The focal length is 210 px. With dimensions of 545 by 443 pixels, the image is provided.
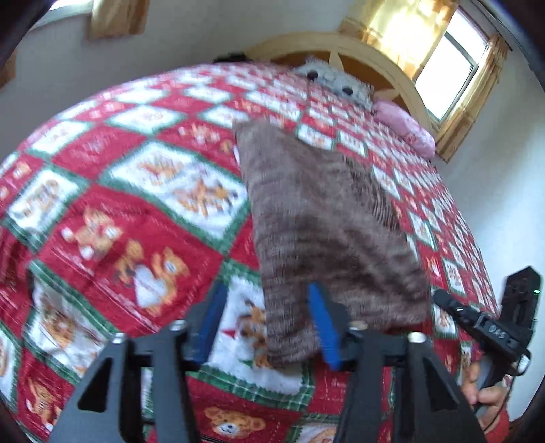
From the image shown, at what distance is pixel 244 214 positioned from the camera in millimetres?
196

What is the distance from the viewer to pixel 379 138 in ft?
2.39

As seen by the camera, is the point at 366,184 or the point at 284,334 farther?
the point at 366,184

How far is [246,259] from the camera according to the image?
167 mm

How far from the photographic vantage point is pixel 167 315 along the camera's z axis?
12.1cm

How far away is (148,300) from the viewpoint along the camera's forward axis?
12.1cm

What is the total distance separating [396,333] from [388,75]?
6.350 feet

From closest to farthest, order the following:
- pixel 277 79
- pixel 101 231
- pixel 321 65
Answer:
pixel 101 231, pixel 277 79, pixel 321 65

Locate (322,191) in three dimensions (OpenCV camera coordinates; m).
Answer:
(0.056, -0.041, 0.199)

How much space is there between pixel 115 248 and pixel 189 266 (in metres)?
0.06

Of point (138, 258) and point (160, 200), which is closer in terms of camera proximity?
point (138, 258)

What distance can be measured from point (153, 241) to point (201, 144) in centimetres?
14.9

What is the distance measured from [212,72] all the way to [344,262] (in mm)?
699

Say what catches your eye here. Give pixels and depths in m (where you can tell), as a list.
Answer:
- wooden headboard (371, 51)
- pink pillow (405, 126): 1.112 m
- bed quilt (143, 218): 0.152 m
- grey pillow (336, 80): 1.144 m
- brown knit garment (327, 232): 0.162 m

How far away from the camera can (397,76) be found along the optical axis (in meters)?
1.11

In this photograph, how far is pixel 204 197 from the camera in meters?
0.19

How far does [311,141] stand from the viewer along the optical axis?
376 millimetres

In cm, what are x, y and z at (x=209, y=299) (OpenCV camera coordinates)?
(-2.7, 3.2, 9.5)
